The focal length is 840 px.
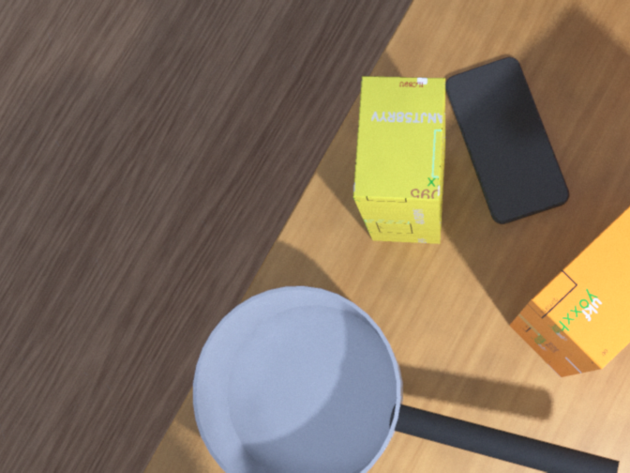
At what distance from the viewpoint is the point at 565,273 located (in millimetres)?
560

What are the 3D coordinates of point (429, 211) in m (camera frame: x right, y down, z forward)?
(0.089, -0.019, 0.648)

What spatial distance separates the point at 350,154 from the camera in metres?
0.81

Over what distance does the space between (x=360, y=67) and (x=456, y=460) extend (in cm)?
101.1

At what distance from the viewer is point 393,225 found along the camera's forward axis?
0.71 m

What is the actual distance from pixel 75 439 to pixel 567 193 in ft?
3.65

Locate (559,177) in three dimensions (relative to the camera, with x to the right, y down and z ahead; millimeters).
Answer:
(223, -54, 765)

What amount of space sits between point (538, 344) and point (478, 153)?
0.624 feet

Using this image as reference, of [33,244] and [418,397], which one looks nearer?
[418,397]

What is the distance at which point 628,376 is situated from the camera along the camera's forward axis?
731 mm

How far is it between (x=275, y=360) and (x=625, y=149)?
1.236 ft

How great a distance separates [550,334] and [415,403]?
0.610 ft

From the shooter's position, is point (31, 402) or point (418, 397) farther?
point (31, 402)

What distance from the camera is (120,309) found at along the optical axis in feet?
5.20

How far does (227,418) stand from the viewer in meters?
0.76

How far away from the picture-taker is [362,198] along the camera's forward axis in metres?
0.62

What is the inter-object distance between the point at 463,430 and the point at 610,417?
0.17m

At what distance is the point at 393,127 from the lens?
625mm

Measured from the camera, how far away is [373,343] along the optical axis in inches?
30.16

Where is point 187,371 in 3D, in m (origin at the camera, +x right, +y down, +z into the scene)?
(-0.232, 0.246, 1.543)
